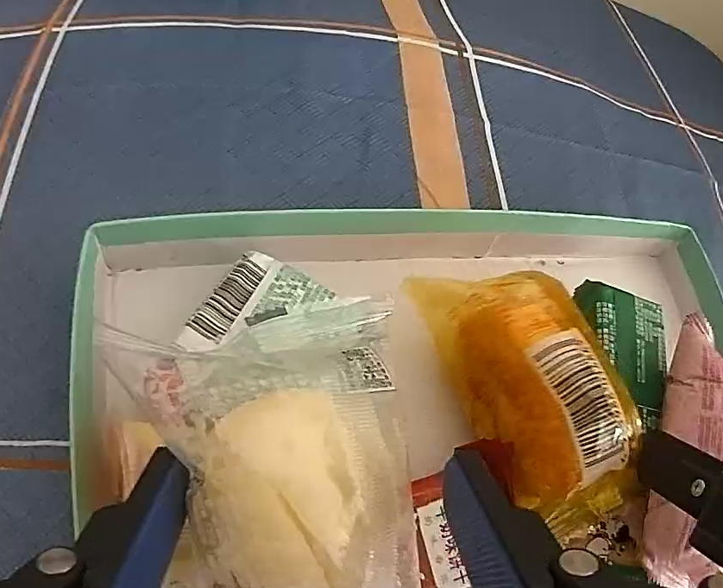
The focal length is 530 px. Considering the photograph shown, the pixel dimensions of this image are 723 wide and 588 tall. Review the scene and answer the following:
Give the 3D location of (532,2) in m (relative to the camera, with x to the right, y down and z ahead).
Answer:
(0.143, -0.236, 0.368)

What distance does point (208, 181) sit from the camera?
218 millimetres

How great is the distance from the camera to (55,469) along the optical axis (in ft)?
0.508

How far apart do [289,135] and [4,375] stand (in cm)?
16.3

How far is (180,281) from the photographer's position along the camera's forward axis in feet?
0.632

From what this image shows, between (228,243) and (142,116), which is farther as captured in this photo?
(142,116)

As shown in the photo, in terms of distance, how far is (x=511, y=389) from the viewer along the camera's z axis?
167mm

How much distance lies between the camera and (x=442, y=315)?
19.5cm

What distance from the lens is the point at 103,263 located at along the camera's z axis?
175 millimetres

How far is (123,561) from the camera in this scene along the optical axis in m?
0.072

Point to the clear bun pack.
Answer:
[280,487]

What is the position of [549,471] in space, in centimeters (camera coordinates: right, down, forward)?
(6.0, 5.4, 15.2)

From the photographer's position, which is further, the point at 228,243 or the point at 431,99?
the point at 431,99

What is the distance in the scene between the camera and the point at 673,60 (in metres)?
0.407

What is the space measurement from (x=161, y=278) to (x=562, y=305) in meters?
0.148

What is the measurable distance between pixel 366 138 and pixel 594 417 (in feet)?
0.542

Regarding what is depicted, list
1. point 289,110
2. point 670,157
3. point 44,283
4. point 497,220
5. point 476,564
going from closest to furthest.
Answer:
point 476,564 → point 44,283 → point 497,220 → point 289,110 → point 670,157

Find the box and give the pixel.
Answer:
[389, 226]

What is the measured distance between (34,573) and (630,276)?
0.917ft
